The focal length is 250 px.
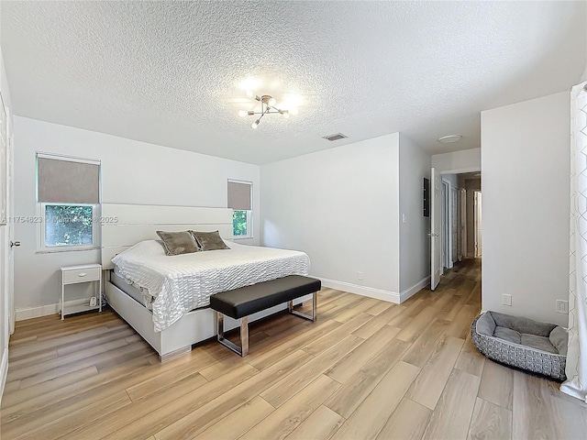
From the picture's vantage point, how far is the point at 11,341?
2.44 m

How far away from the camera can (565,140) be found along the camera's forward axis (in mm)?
2395

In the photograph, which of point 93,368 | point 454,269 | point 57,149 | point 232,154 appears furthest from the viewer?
point 454,269

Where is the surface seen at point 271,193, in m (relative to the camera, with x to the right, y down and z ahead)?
(-0.46, -0.56, 5.41)

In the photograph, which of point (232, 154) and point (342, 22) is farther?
point (232, 154)

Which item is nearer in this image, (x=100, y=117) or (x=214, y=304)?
(x=214, y=304)

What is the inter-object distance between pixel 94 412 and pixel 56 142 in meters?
3.27

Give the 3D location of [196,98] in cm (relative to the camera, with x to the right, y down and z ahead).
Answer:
(-96, -121, 249)

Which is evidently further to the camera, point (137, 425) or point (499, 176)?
point (499, 176)

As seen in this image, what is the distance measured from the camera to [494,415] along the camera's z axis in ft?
5.03

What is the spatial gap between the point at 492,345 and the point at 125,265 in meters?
3.78

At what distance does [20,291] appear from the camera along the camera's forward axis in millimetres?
2979

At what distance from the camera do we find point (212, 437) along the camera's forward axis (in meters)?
1.38

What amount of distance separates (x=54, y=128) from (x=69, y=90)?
4.19 ft

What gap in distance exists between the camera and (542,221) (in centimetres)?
250

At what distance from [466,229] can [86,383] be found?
28.9 feet

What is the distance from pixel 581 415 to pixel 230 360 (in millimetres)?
2366

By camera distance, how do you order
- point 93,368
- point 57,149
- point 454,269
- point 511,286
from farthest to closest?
point 454,269
point 57,149
point 511,286
point 93,368

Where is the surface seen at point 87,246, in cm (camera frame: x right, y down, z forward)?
(-285, 36, 347)

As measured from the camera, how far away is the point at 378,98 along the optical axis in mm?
2525

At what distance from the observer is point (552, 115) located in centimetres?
247

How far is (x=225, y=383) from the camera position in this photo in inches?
72.6

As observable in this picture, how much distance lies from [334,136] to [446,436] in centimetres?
336
